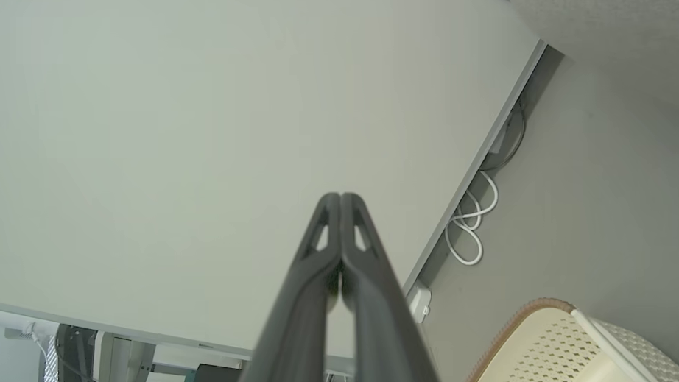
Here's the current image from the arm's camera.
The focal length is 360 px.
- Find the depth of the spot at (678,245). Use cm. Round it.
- About 43 cm.
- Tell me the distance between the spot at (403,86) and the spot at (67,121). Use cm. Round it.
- About 59 cm.
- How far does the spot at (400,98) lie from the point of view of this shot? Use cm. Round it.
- About 67 cm.
